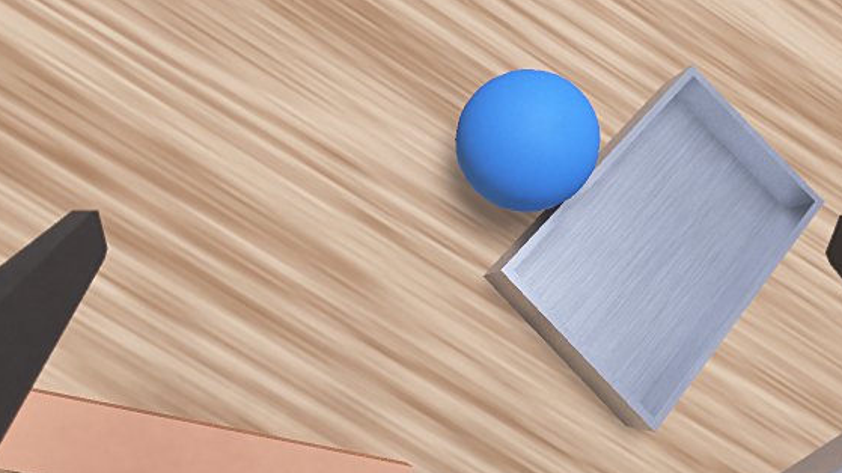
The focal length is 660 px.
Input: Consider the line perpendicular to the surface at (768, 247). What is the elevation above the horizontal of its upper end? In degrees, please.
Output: 1 deg
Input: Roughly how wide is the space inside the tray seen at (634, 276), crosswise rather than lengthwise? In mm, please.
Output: 55 mm
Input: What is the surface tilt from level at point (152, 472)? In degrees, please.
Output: 0 deg
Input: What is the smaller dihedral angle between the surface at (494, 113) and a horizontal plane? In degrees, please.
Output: 48 deg
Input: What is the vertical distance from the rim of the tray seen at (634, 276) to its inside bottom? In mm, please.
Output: 12 mm
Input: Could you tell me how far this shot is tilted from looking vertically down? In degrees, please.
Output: 17 deg
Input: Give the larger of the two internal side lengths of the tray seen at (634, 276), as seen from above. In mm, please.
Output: 90 mm
